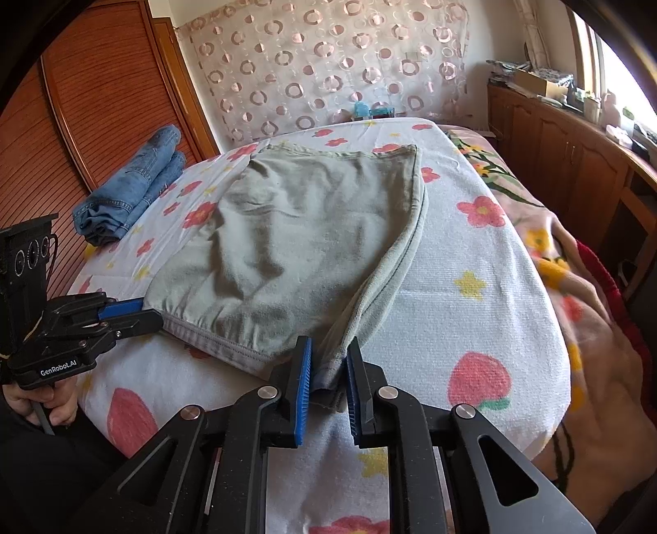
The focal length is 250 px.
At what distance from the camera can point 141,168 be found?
0.362 m

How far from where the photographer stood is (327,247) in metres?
0.178

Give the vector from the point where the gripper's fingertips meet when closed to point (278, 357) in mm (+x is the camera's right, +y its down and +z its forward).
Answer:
(-25, 2, 5)

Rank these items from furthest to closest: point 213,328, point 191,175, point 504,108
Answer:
point 504,108 → point 191,175 → point 213,328

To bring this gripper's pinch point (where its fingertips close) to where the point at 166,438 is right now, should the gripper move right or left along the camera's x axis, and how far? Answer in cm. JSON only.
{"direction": "left", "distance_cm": 4.6}

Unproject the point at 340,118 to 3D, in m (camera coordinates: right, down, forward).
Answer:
(0.136, -1.302, 1.732)

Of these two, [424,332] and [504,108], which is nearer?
[424,332]

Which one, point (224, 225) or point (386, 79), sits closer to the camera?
point (224, 225)

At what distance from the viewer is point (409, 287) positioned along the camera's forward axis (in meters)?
0.147

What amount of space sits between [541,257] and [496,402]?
515 mm

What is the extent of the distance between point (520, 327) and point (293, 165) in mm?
269

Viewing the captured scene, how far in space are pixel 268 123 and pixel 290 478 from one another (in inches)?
90.73

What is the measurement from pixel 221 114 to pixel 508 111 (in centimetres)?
224.1

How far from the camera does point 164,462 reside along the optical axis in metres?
0.050

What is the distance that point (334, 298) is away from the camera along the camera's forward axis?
0.489ft

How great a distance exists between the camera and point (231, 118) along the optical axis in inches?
71.59

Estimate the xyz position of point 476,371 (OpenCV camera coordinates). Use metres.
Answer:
(0.074, 0.042, 0.105)

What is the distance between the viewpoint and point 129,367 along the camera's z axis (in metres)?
0.155

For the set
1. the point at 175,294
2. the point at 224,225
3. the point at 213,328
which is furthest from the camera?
the point at 224,225

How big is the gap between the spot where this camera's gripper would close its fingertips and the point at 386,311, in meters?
0.041

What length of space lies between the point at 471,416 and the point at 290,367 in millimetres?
69

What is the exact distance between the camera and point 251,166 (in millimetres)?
287

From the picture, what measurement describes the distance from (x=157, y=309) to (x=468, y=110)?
2.170 metres

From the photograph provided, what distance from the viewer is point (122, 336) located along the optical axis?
0.461 ft

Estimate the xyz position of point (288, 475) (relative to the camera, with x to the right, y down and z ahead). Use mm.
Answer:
(-16, 89, 97)

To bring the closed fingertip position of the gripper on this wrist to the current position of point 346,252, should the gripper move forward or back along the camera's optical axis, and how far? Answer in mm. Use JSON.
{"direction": "forward", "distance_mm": 40}

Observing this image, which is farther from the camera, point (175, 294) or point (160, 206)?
point (160, 206)
